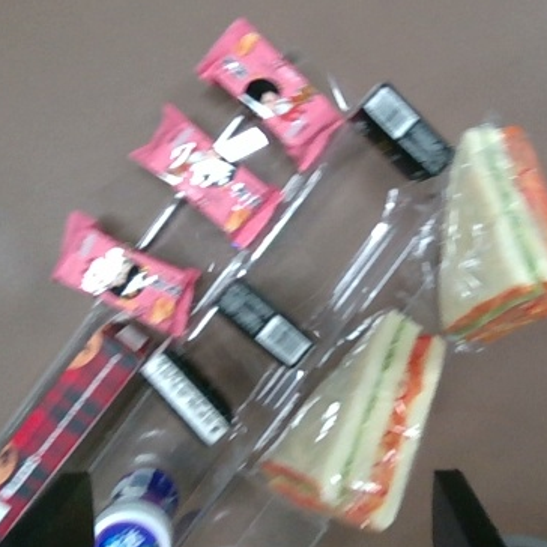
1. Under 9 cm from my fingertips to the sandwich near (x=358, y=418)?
No
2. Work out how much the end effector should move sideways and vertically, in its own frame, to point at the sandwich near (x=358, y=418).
Right: 4.0 cm and down: 5.0 cm
